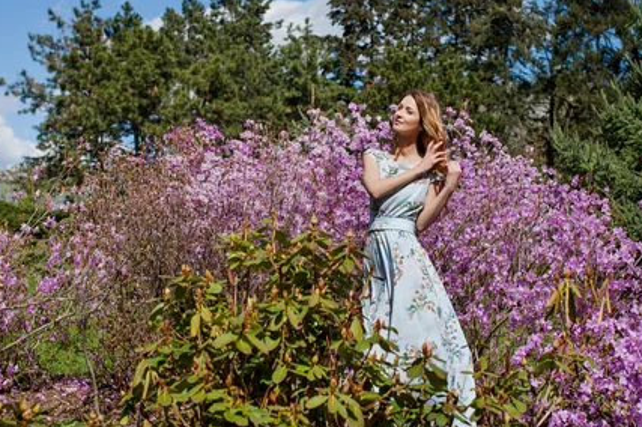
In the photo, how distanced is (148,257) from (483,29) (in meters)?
26.4

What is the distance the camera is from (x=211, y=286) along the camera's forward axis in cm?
256

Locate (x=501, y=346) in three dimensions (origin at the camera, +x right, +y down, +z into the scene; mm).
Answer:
(1294, 955, 6177)

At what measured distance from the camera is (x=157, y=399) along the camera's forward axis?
2401mm

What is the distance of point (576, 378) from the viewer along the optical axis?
136 inches

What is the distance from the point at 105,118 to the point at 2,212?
5.19 metres

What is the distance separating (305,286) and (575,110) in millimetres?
25192

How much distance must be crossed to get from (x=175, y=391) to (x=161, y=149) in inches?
187

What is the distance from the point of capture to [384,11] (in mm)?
31557

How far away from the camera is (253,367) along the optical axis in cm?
252

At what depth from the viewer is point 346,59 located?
3002 cm

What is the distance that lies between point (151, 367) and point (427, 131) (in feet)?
8.26

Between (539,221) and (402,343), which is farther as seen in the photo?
(539,221)

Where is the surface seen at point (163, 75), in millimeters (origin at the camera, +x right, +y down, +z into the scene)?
(-4502, -3922, 24678)

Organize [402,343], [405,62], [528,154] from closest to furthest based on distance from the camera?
[402,343] < [528,154] < [405,62]

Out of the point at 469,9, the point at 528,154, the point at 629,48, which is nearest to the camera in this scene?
the point at 528,154

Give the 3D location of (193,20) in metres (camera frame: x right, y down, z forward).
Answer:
(-4.40, -6.65, 29.82)

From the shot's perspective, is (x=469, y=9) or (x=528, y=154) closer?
(x=528, y=154)

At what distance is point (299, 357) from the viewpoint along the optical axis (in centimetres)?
253

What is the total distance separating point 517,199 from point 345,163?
1306 mm

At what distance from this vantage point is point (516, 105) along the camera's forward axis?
89.8 ft

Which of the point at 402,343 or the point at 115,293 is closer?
the point at 402,343

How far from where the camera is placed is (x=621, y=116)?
7181 mm
